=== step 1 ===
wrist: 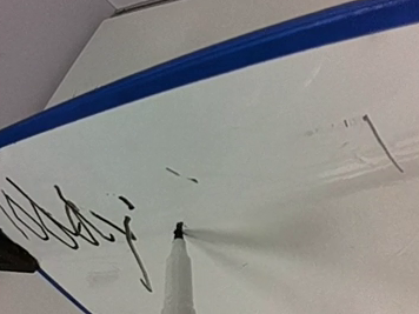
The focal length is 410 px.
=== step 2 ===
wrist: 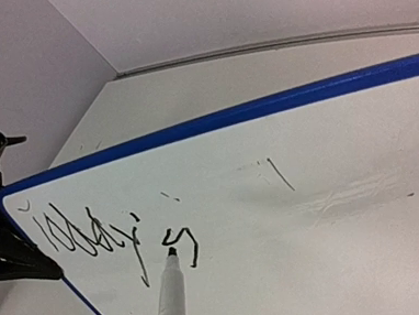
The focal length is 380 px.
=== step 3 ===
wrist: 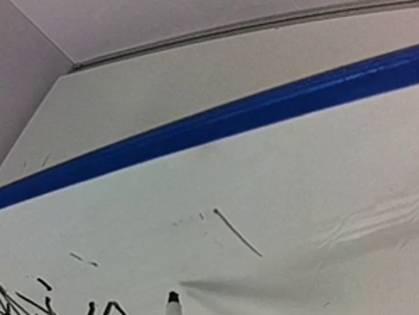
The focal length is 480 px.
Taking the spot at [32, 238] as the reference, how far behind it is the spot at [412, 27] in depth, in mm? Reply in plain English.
Compared with the spot at [32, 238], the spot at [412, 27] is farther from the lens by 275 millimeters.
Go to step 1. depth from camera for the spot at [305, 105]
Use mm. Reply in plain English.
The distance from the camera to the spot at [305, 105] is 88 millimeters.
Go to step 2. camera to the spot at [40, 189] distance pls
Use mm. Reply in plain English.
The camera sees the spot at [40, 189] at a depth of 220 millimeters.
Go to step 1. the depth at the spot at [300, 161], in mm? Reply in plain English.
The distance from the camera to the spot at [300, 161] is 100 millimeters.
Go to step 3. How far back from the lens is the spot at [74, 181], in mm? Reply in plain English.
In camera coordinates, the spot at [74, 181] has a depth of 129 millimeters.
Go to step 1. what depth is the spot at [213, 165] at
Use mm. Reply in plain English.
The camera is separated from the spot at [213, 165] by 112 millimeters.
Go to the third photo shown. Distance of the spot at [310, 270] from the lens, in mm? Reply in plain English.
From the lens, the spot at [310, 270] is about 123 millimeters away.
